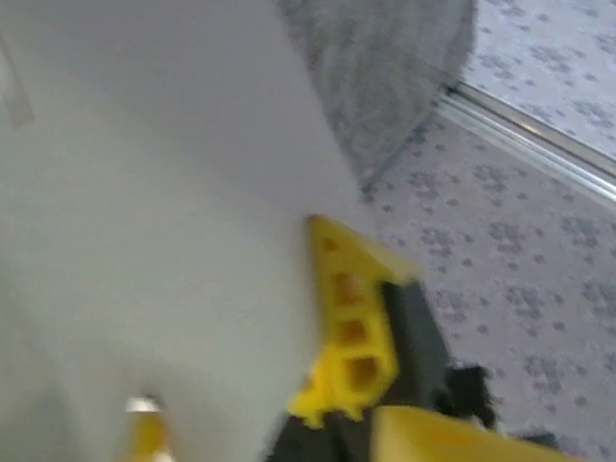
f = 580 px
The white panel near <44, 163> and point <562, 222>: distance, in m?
0.769 meters.
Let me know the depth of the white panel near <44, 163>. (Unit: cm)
8.5 centimeters.
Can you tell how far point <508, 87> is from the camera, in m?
0.770 meters.
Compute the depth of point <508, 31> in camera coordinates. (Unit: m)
0.680 meters.
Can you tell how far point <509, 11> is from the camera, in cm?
65.1 centimeters.
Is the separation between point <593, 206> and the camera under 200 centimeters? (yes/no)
Yes.
